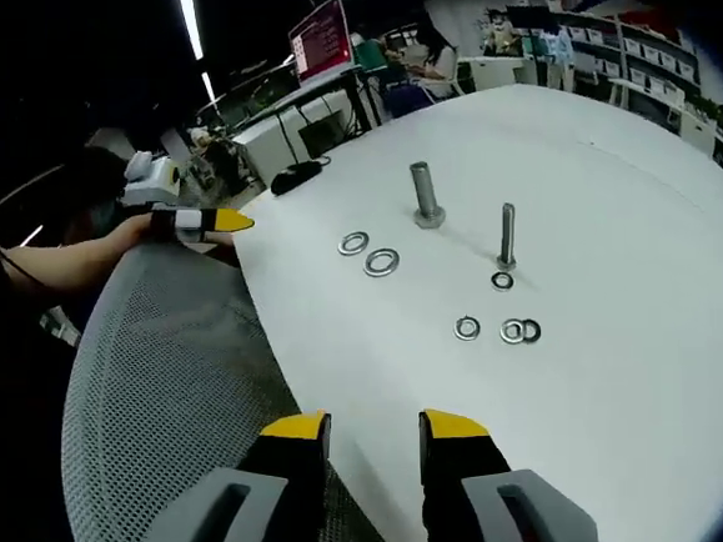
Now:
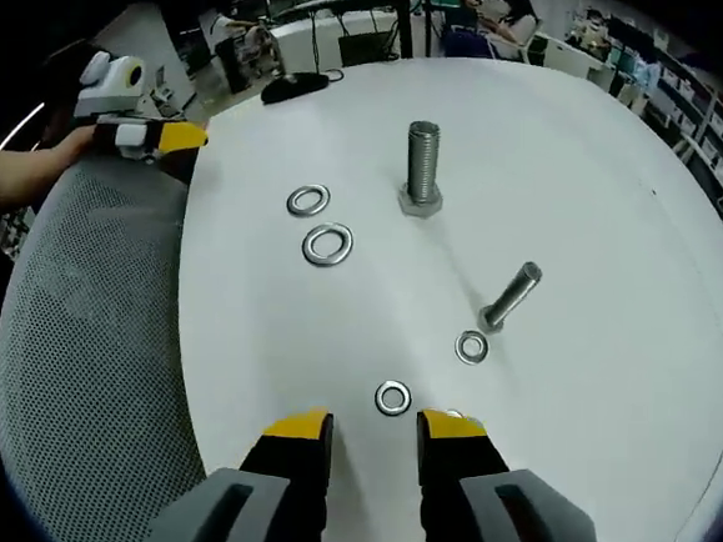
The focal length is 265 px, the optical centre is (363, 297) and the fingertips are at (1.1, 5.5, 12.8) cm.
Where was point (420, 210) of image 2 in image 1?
[432, 223]
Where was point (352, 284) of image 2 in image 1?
[408, 278]
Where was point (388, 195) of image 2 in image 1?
[408, 222]
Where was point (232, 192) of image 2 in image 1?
[288, 257]
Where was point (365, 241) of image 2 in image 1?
[405, 253]
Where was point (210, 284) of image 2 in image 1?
[298, 317]
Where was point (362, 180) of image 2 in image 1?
[385, 219]
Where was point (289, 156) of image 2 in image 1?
[322, 219]
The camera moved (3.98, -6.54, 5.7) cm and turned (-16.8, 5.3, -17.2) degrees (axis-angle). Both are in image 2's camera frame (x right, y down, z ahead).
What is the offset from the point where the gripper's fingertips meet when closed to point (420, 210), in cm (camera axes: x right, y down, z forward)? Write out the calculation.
Match in image 1: (432, 223)
Lens distortion: small
Corrected for the turn = (432, 223) rotated by (16.8, -5.3, 17.2) degrees = (446, 157)
Shift in y = 157 - 210 = -53 px
Pixels from centre = 157 - 297 = -140 px
Depth = (focal length × move down - pixels from centre × move ahead) / shift = (265 × (-6.54) - (-140) × 5.7) / (-53) = (-1733.1 - (-798)) / (-53) = -935.1 / (-53) = 17.6 cm
Right of the camera ≈ 4.0 cm
Down from the camera ≈ -6.1 cm
From the fingertips = (right, down, depth) - fingertips = (4.0, -6.1, 17.6) - (1.1, 5.5, 12.8) = (2.9, -11.6, 4.8) cm
Would closing now pinch that exact spot? no
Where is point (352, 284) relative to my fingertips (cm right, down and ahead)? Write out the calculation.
Match in image 1: (408, 278)
Lens distortion: small
Corrected for the turn = (408, 278) rotated by (16.8, -5.3, 17.2) degrees = (401, 209)
Shift in y = 209 - 284 = -75 px
Pixels from centre = 209 - 297 = -88 px
Depth = (focal length × move down - pixels from centre × move ahead) / shift = (265 × (-6.54) - (-88) × 5.7) / (-75) = (-1733.1 - (-501.6)) / (-75) = -1231.5 / (-75) = 16.4 cm
Right of the camera = (x - centre x) × depth / focal length = (352 - 363) × 16.4 / 265 = -0.7 cm
Down from the camera = (y - centre y) × depth / focal length = (284 - 297) × 16.4 / 265 = -0.8 cm
From the fingertips = (right, down, depth) - fingertips = (-0.7, -0.8, 16.4) - (1.1, 5.5, 12.8) = (-1.8, -6.3, 3.6) cm
Would closing now pinch that exact spot? no
